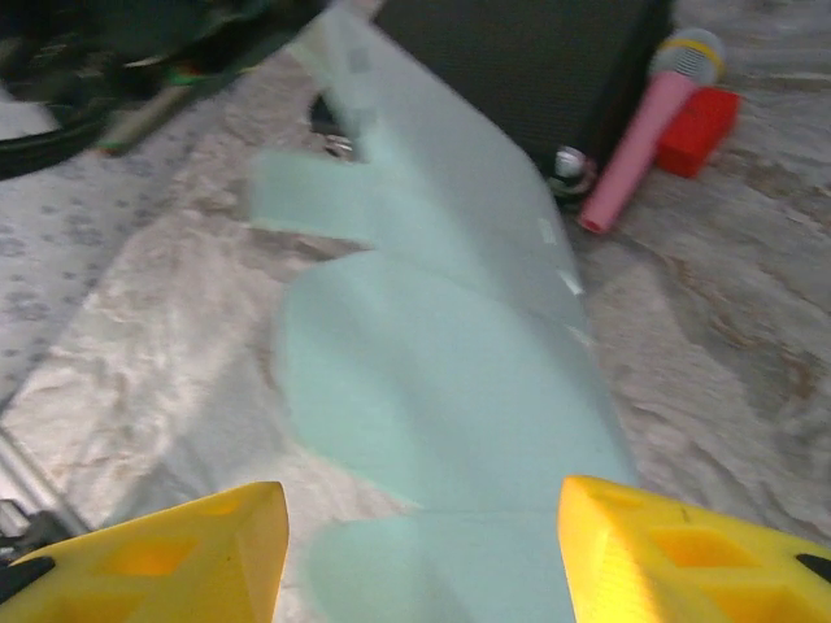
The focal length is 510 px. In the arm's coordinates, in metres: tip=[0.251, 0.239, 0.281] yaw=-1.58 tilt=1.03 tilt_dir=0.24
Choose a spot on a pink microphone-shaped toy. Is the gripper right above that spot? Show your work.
Pink microphone-shaped toy: pixel (644, 123)
Spot straight below the gripper: (594, 576)
Gap right in the image ≈ 0.099 m
Gap up in the image ≈ 0.303 m
Image right, in the arm's axes = (cos(yaw), sin(yaw)) = (cos(-1.58), sin(-1.58)) = (-0.009, -1.000)
Image up, in the arm's axes = (-sin(yaw), cos(yaw)) = (1.000, -0.009)
Move = gap right × image right + gap up × image up = 0.099 × (-0.009, -1.000) + 0.303 × (1.000, -0.009) = (0.302, -0.102) m
Target = tip + move = (0.251, 0.239) + (0.302, -0.102) = (0.553, 0.137) m
Distance to move = √(0.302² + (-0.102)²) = 0.319 m
Lined up (within 0.02 m)? 0.319 ≥ 0.02, so no
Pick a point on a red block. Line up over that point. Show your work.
Red block: pixel (700, 123)
Spot straight below the gripper: (594, 576)
Gap right in the image ≈ 0.135 m
Gap up in the image ≈ 0.289 m
Image right, in the arm's axes = (cos(yaw), sin(yaw)) = (cos(-1.58), sin(-1.58)) = (-0.009, -1.000)
Image up, in the arm's axes = (-sin(yaw), cos(yaw)) = (1.000, -0.009)
Move = gap right × image right + gap up × image up = 0.135 × (-0.009, -1.000) + 0.289 × (1.000, -0.009) = (0.288, -0.138) m
Target = tip + move = (0.251, 0.239) + (0.288, -0.138) = (0.539, 0.101) m
Distance to move = √(0.288² + (-0.138)²) = 0.319 m
Already lined up (within 0.02 m)? 0.319 ≥ 0.02, so no
